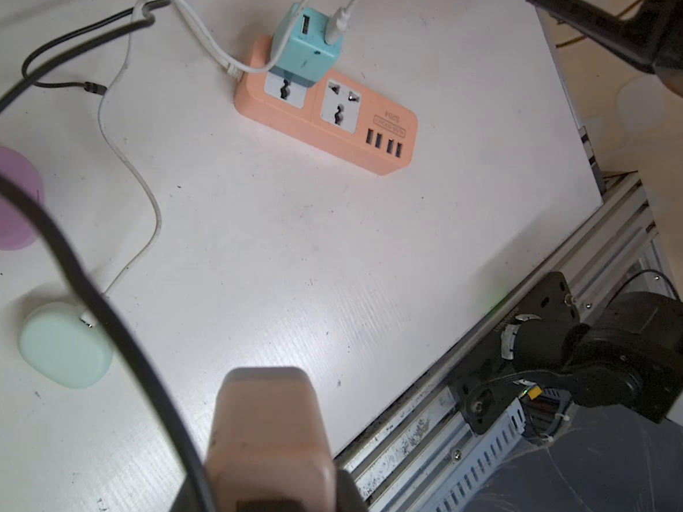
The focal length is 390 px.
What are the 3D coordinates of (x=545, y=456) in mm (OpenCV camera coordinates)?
(222, 213, 479)

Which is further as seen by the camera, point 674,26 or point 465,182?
point 465,182

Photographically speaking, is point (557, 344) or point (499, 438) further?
point (499, 438)

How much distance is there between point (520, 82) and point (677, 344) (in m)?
0.291

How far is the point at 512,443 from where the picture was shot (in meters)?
0.454

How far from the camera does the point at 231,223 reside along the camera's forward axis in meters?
0.298

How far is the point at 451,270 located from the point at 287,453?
37.2cm

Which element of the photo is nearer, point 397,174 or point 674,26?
point 674,26

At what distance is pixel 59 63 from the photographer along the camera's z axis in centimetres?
23.9

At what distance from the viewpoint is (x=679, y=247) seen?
0.620m

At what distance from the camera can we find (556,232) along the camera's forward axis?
1.677 feet

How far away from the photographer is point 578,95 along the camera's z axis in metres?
0.607

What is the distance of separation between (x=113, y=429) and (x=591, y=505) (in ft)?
1.823

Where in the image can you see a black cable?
(55, 237)

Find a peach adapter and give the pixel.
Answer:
[266,429]

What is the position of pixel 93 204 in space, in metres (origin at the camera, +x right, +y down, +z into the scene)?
(-0.174, -0.034, 0.246)

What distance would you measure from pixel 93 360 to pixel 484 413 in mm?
365

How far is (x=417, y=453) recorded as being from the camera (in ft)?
1.271

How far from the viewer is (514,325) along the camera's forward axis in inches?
17.45
